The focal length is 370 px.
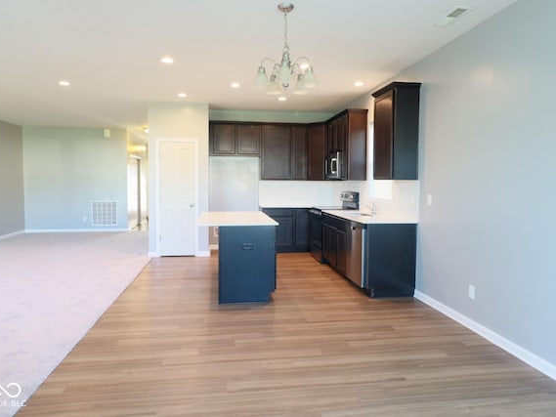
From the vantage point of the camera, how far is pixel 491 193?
3.05 m

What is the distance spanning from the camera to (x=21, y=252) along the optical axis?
22.0 feet

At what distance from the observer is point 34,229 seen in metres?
9.32

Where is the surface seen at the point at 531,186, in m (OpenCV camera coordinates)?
(1.81, -0.16, 2.66)

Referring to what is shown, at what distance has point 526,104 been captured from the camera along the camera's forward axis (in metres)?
2.71

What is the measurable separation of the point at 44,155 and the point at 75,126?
3.55 feet

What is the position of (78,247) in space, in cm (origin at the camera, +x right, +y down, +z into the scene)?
(-381, 75, 722)

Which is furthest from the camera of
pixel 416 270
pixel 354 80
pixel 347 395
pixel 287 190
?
pixel 287 190

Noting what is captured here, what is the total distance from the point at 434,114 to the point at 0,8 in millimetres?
3964

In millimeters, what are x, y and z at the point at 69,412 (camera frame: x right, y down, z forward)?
(-1142, 1122, 2072)

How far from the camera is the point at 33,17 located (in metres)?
3.15

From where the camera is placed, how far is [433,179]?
3.89m

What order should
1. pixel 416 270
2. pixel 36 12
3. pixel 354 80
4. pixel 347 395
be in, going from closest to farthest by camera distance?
pixel 347 395 → pixel 36 12 → pixel 416 270 → pixel 354 80

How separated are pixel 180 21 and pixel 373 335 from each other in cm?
312

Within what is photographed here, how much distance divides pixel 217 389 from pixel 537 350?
87.5 inches

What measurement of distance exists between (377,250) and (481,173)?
1377 millimetres

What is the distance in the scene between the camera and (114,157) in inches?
370

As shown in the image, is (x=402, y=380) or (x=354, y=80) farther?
(x=354, y=80)

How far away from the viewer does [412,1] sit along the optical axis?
2.80 metres

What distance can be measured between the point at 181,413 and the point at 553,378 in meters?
2.37

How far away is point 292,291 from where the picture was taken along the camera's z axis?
175 inches

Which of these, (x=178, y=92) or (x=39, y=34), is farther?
(x=178, y=92)

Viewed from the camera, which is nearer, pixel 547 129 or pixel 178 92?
pixel 547 129
